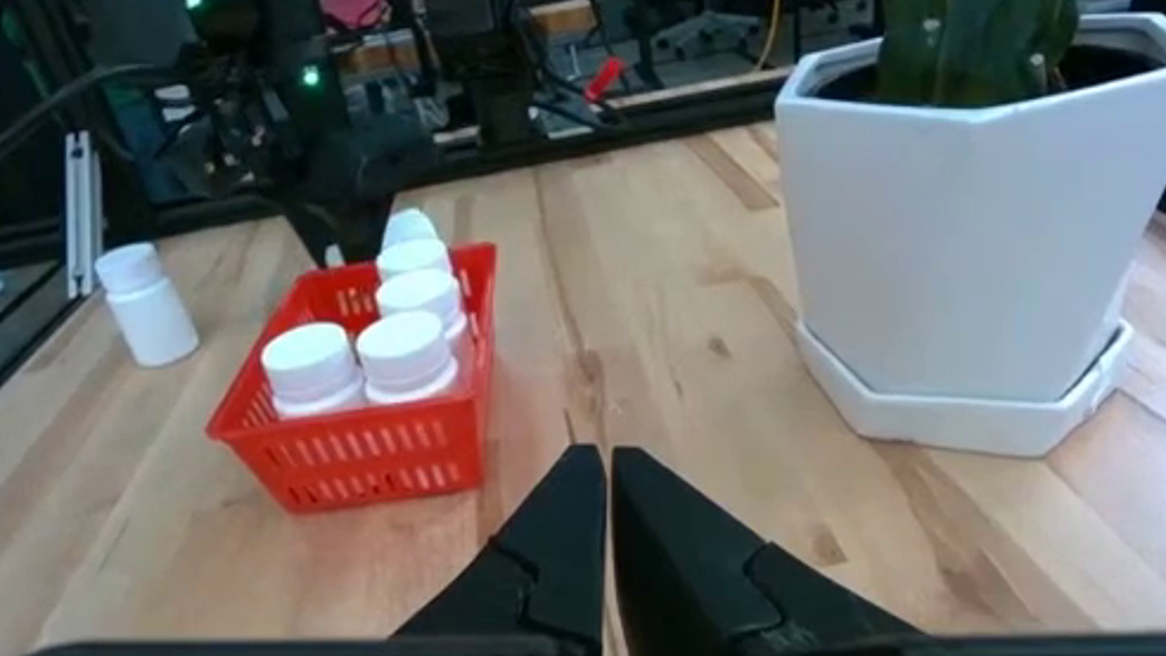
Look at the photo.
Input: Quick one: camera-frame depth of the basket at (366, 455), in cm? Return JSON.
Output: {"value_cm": 31.5}
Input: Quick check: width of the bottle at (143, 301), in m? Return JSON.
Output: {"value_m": 0.041}
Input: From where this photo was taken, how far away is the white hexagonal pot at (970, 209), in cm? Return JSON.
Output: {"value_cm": 24.5}
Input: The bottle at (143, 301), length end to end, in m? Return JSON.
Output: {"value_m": 0.076}
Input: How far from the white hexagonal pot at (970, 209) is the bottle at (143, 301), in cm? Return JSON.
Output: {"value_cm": 44.9}
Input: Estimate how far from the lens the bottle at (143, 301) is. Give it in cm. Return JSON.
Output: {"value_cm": 47.4}
